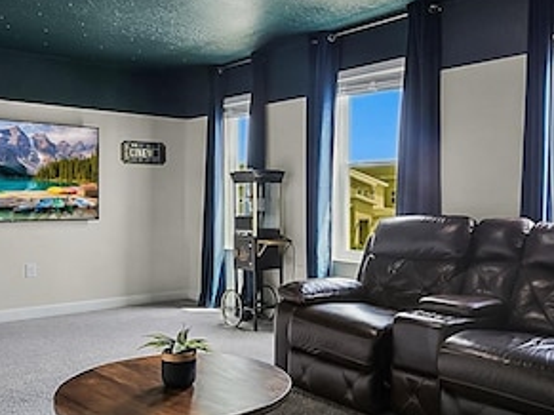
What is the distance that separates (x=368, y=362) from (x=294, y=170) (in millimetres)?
2793

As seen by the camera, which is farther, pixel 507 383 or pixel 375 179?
pixel 375 179

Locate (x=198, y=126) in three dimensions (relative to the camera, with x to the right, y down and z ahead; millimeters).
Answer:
(-895, -940, 7014)

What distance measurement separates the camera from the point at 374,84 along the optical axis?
16.0ft

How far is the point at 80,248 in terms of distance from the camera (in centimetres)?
642

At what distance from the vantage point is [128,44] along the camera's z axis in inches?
227

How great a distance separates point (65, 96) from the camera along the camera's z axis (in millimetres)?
6357

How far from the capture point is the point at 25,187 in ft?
19.8

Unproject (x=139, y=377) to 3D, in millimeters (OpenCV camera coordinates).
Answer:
(-535, 674, 2347)

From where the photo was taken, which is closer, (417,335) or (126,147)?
(417,335)

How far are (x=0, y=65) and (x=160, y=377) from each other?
471 cm

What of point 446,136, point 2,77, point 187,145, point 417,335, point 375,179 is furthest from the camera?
point 187,145

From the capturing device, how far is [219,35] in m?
5.38

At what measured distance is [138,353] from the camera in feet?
14.9

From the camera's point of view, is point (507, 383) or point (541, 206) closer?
point (507, 383)

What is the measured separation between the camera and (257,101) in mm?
5949

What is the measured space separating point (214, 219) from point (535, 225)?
155 inches

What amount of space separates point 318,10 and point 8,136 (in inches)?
131

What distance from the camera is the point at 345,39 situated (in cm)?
507

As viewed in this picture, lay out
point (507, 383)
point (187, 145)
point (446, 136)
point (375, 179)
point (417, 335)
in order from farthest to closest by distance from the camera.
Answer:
point (187, 145) → point (375, 179) → point (446, 136) → point (417, 335) → point (507, 383)

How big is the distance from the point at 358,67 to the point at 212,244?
265cm

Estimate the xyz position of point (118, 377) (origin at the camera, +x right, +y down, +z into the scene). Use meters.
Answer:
(-0.62, 0.67, 2.35)

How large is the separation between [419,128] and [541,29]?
1058mm
